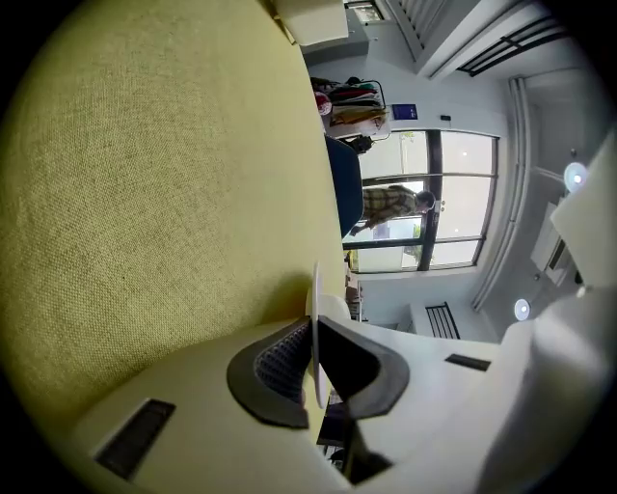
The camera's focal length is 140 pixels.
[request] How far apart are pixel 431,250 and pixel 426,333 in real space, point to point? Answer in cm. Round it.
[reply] 230
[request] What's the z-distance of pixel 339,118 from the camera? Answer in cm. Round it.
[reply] 177
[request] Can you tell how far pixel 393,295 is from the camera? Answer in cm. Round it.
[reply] 382
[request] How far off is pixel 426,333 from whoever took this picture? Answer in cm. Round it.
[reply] 302
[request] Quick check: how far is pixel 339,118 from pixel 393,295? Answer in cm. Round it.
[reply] 445
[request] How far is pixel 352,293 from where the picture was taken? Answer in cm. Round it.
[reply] 334
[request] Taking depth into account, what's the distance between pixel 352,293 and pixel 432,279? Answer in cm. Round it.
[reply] 236
